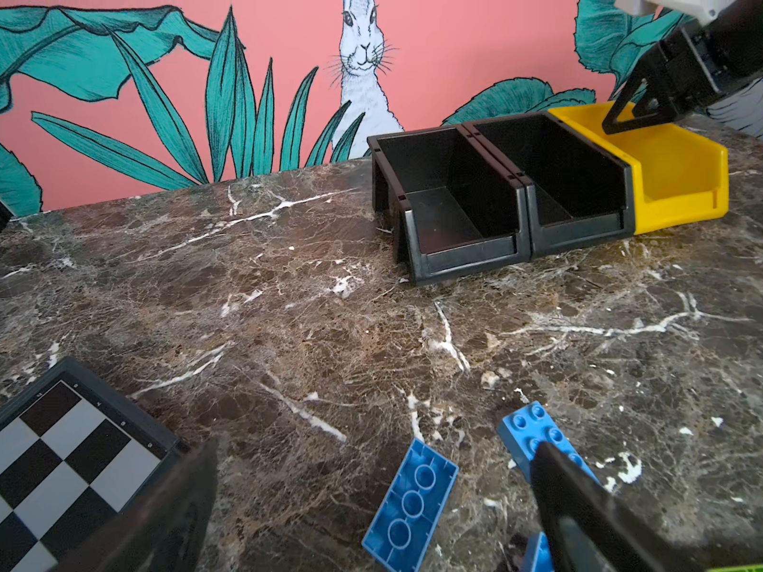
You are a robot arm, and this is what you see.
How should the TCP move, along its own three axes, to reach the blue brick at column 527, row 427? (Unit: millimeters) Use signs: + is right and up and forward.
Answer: [+110, -98, +90]
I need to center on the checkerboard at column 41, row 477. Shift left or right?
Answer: left
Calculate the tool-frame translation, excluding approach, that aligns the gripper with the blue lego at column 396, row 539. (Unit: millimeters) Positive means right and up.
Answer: [+16, -119]
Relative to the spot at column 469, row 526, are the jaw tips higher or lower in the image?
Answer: higher
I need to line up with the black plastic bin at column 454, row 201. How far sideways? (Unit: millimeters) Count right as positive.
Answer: +115
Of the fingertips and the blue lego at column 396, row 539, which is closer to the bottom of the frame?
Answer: the blue lego at column 396, row 539
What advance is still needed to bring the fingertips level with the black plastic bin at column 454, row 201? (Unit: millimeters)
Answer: 354
